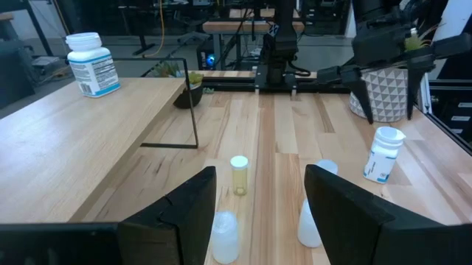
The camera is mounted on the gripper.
(1) how far ahead along the gripper direction is the white medicine bottle located at x=89, y=57
Use centimetres. Just the number.
Solution: 24.2
(2) What's the distance from my viewpoint to the small yellow bottle located at x=240, y=162 in centimetres? Just the number.
Solution: 35.1
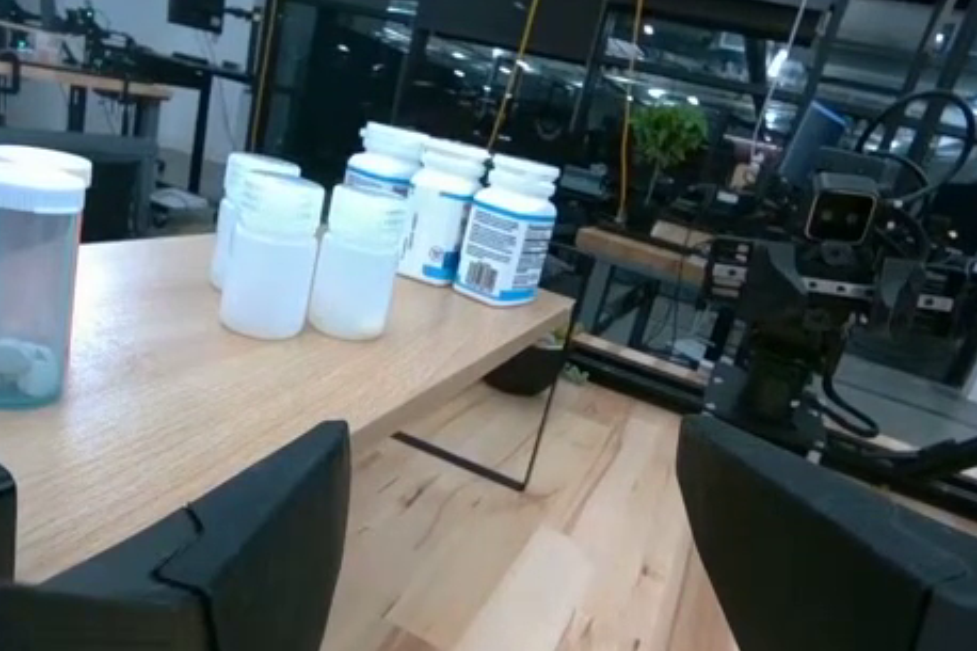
(3) how far ahead along the gripper direction is the small pale-blue translucent bottle located at x=24, y=197
Use centimetres. Just the number.
Solution: 6.7
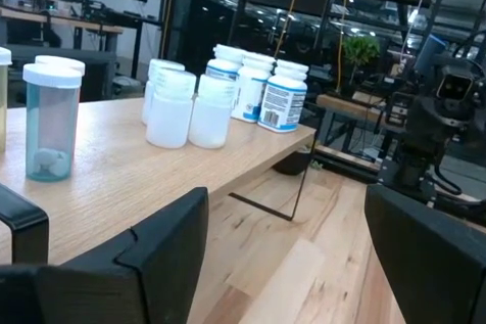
(4) how far ahead along the gripper direction is the small pale-blue translucent bottle located at x=52, y=80
Use centimetres. Just the number.
Solution: 6.7
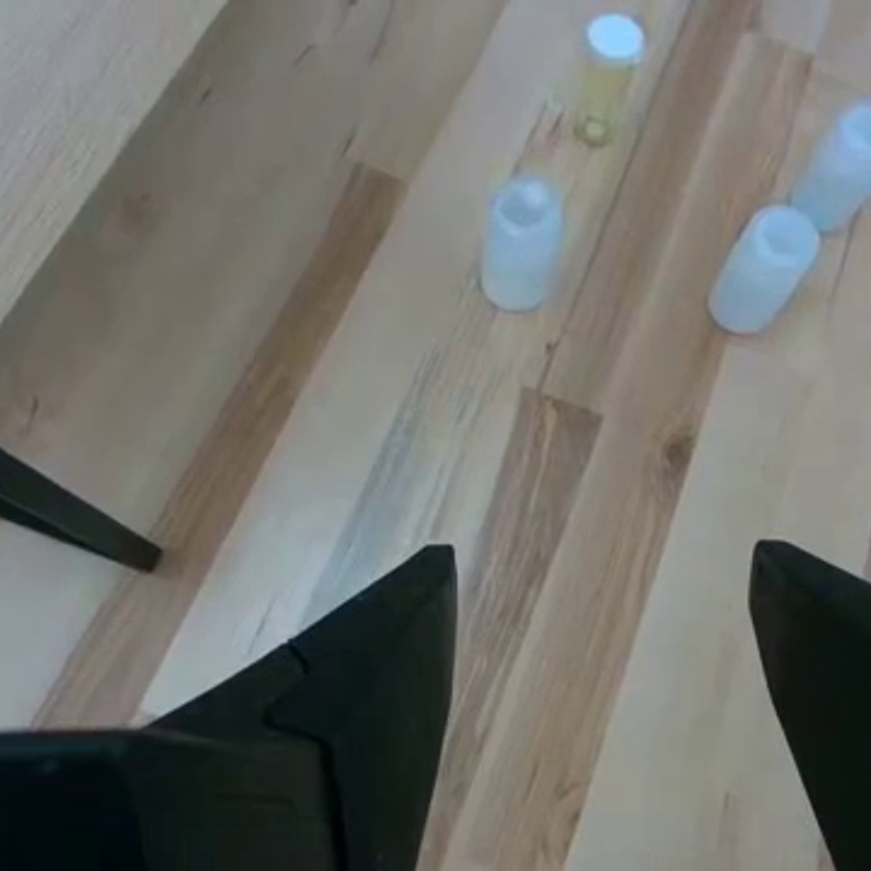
(5) how far ahead along the gripper direction is the white labelled bottle located at x=775, y=252
Use centimetres. Just the number.
Solution: 24.2
